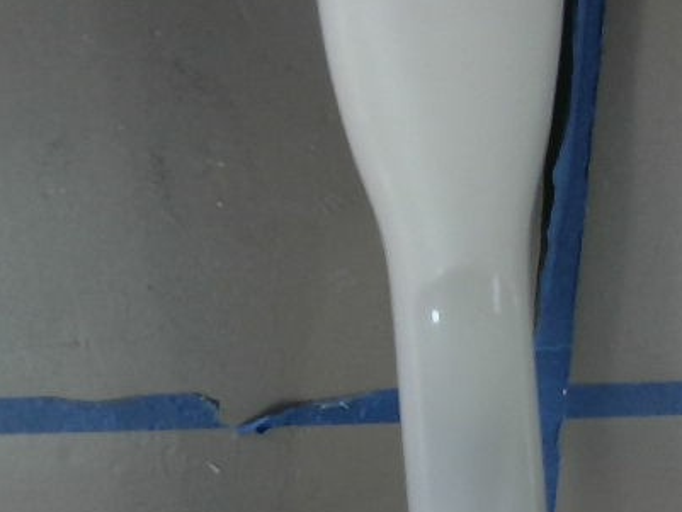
How far from the camera would you say point (269,434) is in cm? Say it as you would aloud.

twenty centimetres

From the viewpoint of this shot, is point (130,45) under 30 centimetres away?

yes

Would you say point (403,232) lies more than 6 centimetres from where the camera is?

yes

